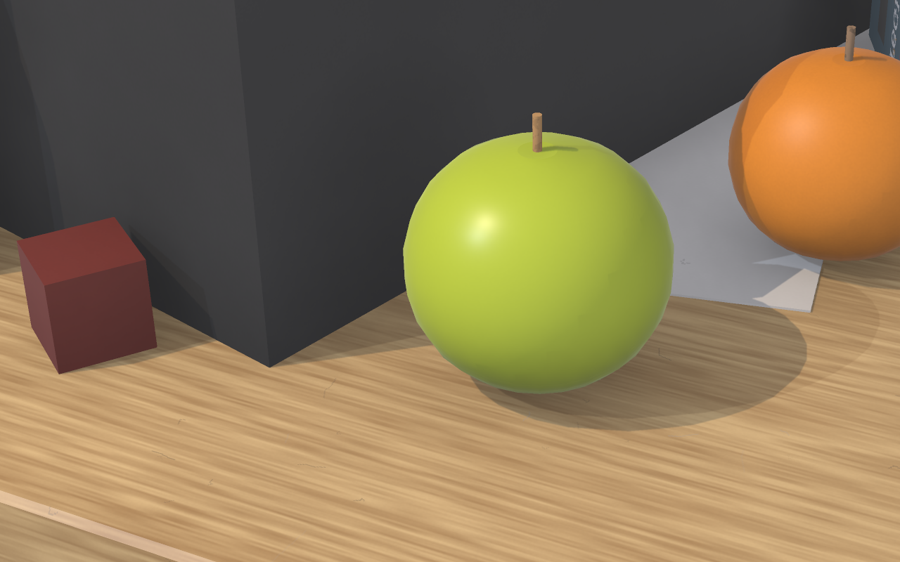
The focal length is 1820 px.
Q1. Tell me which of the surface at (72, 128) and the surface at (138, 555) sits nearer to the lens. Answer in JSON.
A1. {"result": "surface at (138, 555)"}

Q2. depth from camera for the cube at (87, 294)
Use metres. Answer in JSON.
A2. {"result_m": 0.503}

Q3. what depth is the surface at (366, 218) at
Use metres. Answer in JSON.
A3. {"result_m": 0.520}

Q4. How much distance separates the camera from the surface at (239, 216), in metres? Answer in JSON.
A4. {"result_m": 0.491}

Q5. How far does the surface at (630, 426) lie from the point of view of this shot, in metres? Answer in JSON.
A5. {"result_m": 0.480}

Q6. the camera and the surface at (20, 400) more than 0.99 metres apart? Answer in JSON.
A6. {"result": false}

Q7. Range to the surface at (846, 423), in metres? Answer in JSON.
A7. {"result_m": 0.479}

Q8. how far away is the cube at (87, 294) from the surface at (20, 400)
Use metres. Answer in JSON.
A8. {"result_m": 0.034}

